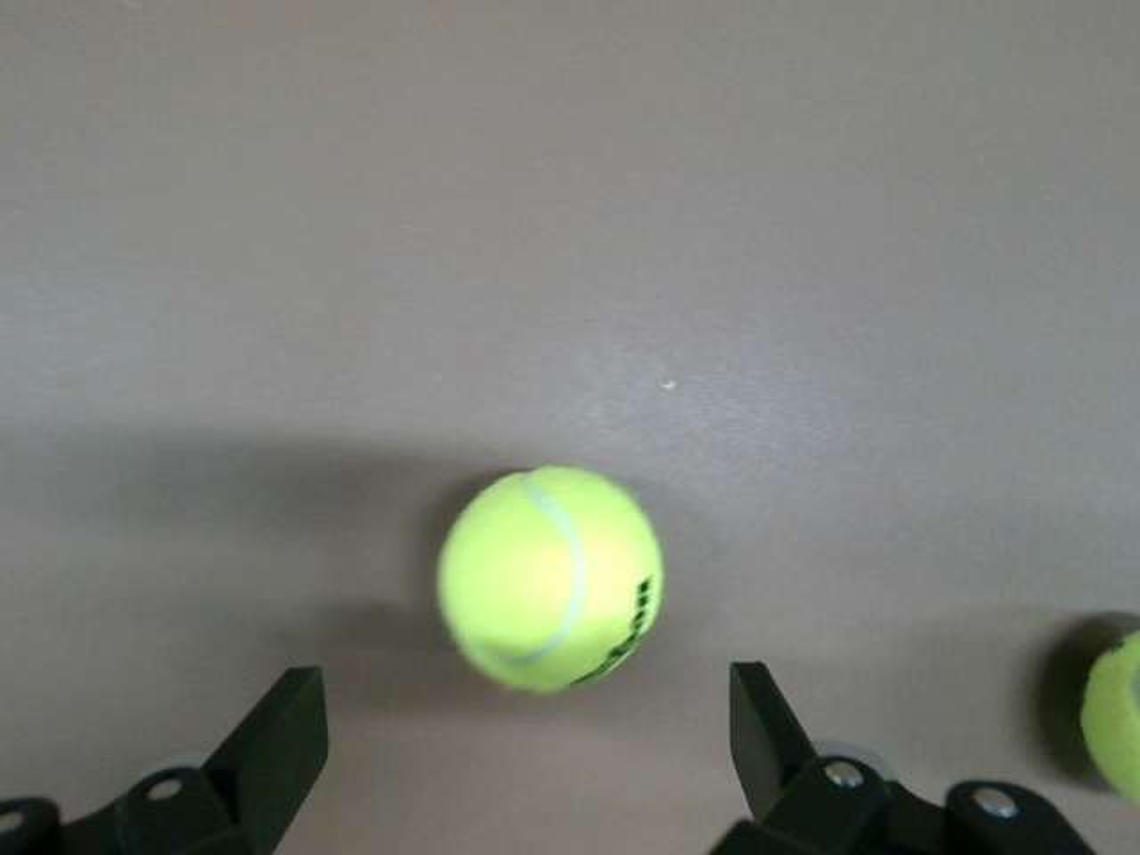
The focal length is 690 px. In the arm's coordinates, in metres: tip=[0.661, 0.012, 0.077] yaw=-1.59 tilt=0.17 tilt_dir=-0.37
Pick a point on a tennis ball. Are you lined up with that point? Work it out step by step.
Tennis ball: at (553, 556)
Where the gripper would land: (528, 649)
Error right in the picture ≈ 0.007 m
Error up in the picture ≈ 0.025 m
Picture right, in the arm's axes = (cos(yaw), sin(yaw)) = (cos(-1.59), sin(-1.59)) = (-0.019, -1.000)
Picture up, in the arm's axes = (-sin(yaw), cos(yaw)) = (1.000, -0.019)
Move = error right × picture right + error up × picture up = 0.007 × (-0.019, -1.000) + 0.025 × (1.000, -0.019) = (0.025, -0.007) m
Target = tip + move = (0.661, 0.012) + (0.025, -0.007) = (0.686, 0.005) m
Length of the move = √(0.025² + (-0.007)²) = 0.026 m
Lined up (within 0.02 m)? 0.026 ≥ 0.02, so no
